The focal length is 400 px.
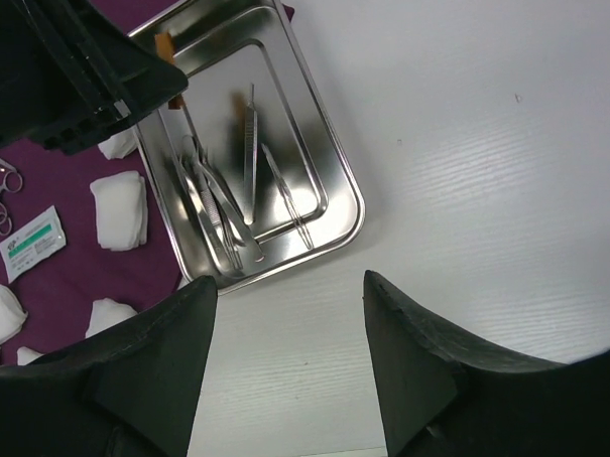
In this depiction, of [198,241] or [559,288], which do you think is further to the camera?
[198,241]

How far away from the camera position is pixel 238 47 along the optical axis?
1.178 feet

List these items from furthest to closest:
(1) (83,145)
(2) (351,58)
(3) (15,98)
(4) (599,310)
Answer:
(2) (351,58), (4) (599,310), (1) (83,145), (3) (15,98)

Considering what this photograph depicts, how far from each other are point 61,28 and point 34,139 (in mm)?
71

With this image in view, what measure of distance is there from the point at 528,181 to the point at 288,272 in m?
0.202

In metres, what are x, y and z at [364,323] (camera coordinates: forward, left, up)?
(0.330, -0.049, -0.079)

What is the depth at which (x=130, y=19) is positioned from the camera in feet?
1.299

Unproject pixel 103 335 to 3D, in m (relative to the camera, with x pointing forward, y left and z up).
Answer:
(0.090, 0.046, -0.025)

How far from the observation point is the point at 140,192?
379 millimetres

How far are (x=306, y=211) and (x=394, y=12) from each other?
0.179m

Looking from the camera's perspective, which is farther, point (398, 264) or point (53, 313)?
point (53, 313)

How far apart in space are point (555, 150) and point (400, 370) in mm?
271

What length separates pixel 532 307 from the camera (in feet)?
0.965

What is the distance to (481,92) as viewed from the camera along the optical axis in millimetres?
307

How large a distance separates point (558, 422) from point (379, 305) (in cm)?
7.8

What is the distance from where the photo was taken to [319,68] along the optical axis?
344mm

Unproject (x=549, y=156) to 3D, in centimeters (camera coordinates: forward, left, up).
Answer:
(29.3, -18.0, 5.3)

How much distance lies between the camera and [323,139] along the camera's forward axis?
33.8cm

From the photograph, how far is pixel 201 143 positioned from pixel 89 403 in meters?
0.331

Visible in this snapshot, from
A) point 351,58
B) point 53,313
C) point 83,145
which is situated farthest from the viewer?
point 53,313

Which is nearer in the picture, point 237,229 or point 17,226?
point 237,229

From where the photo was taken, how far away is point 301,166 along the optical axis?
343 mm

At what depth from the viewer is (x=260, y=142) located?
13.91 inches
